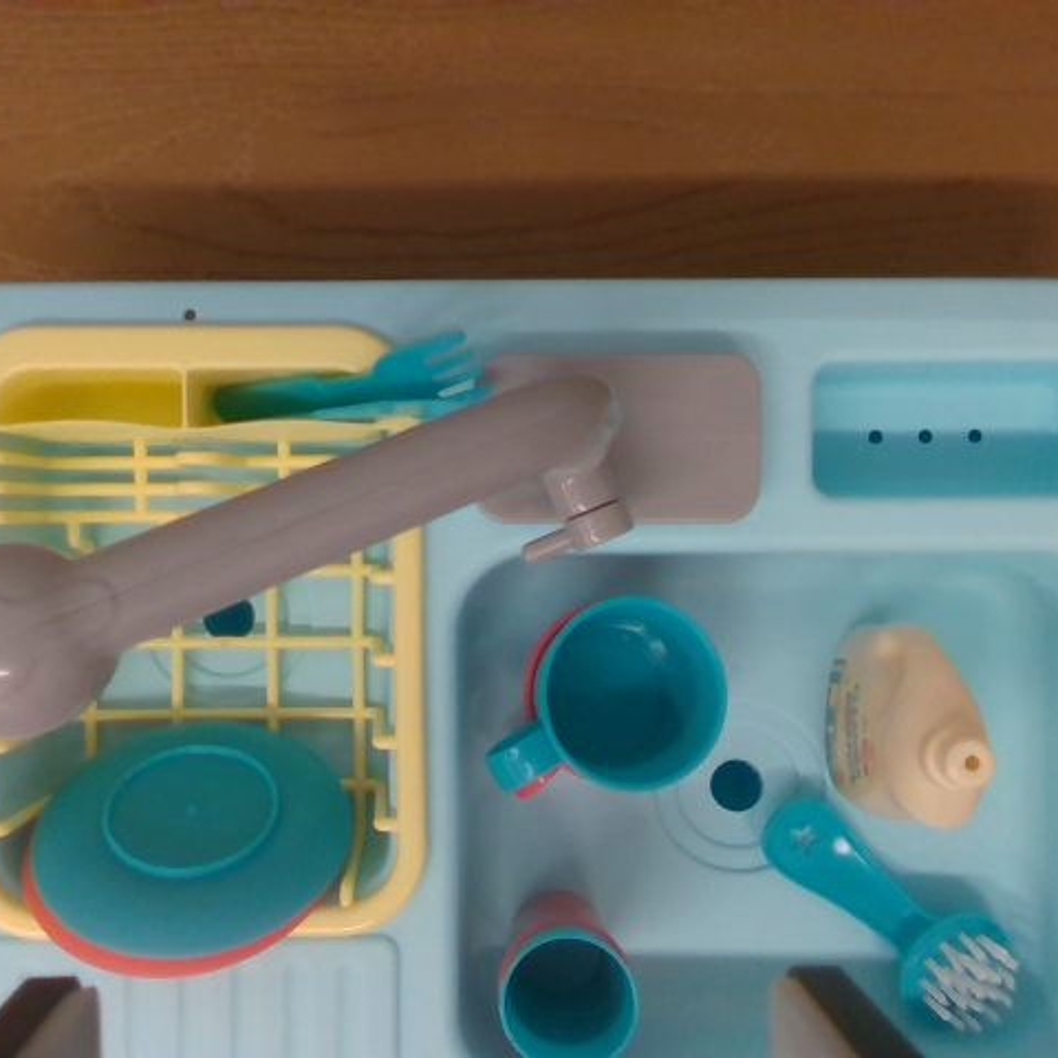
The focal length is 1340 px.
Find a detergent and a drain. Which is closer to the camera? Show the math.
Detergent: at (907, 726), depth ~ 38.9 cm
Drain: at (739, 783), depth ~ 47.1 cm
Comparison: 38.9 < 47.1
Closer to the camera: detergent
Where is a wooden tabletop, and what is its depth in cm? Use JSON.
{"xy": [389, 133], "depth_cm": 50.3}
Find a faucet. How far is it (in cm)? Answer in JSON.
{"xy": [256, 563], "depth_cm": 22.4}
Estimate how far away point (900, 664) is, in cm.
40.7
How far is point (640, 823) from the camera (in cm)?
47.0
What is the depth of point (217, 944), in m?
0.378
